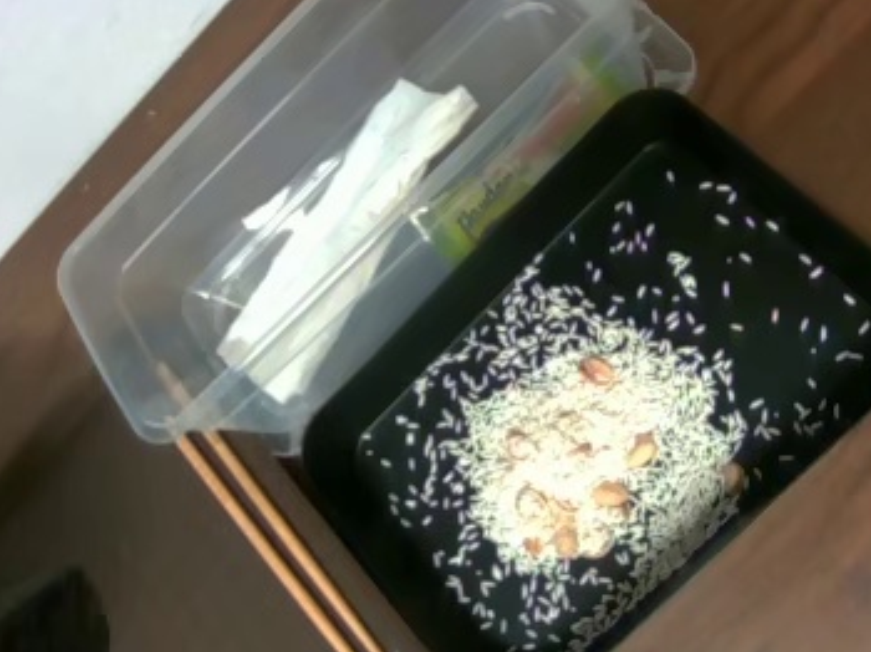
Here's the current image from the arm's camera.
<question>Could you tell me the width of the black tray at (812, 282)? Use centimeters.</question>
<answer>Approximately 19.0cm</answer>
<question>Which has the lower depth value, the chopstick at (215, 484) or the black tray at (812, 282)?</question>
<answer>The black tray</answer>
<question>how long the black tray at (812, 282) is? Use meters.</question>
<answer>Approximately 0.286m</answer>
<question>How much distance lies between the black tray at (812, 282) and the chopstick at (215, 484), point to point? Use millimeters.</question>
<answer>Approximately 353mm</answer>
